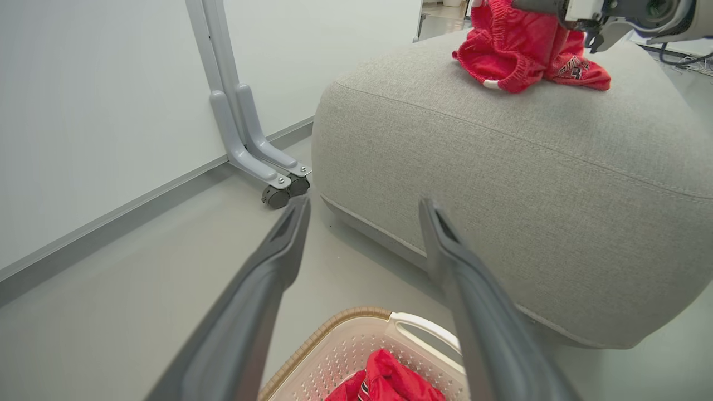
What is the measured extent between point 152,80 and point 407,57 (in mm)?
475

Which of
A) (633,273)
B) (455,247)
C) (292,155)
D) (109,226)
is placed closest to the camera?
(455,247)

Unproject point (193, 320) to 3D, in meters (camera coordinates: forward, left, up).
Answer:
(0.450, 0.277, -0.220)

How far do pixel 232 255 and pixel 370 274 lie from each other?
285 mm

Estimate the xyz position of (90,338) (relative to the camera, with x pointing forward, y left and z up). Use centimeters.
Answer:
(41.4, 43.4, -24.0)

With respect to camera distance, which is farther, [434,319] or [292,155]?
[292,155]

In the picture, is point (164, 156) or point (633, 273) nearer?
point (633, 273)

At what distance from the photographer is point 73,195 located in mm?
464

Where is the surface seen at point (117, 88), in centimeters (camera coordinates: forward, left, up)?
(46.2, 42.5, 18.1)

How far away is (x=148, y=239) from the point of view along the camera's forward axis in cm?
57.5

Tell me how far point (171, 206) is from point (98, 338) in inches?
12.25

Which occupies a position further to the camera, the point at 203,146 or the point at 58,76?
the point at 203,146

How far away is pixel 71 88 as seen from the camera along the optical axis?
41.0 centimetres

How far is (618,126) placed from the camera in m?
0.288

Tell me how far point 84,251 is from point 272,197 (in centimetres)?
39.3

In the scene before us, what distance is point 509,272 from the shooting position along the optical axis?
347 mm

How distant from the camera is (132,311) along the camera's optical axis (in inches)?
17.87

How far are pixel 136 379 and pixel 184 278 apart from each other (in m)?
0.171

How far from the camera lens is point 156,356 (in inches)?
15.89

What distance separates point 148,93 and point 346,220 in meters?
0.452

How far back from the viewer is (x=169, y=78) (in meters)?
0.528

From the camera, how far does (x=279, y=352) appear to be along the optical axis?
1.371 feet

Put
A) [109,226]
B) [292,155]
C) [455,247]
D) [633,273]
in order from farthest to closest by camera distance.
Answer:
[292,155] > [109,226] > [633,273] > [455,247]
